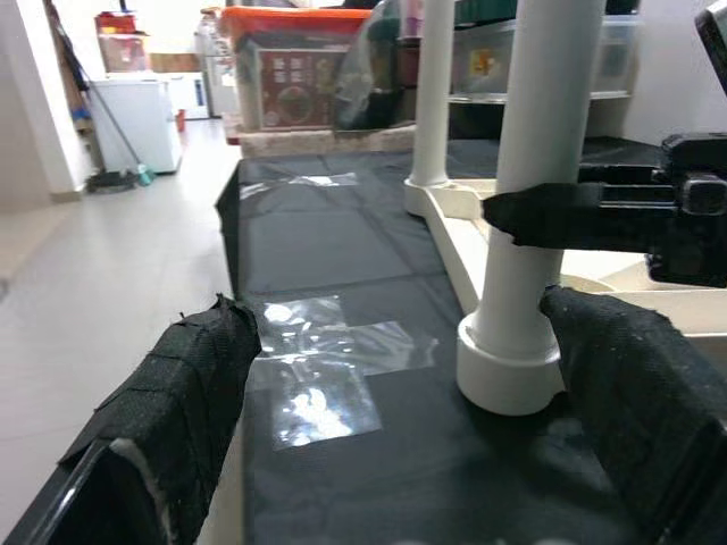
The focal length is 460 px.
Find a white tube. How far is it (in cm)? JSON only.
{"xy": [437, 40], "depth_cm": 49.7}
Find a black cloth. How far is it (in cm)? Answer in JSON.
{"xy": [452, 471], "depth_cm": 21.0}
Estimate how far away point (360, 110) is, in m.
1.161
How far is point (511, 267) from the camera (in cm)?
21.2
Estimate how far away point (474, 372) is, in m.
0.245
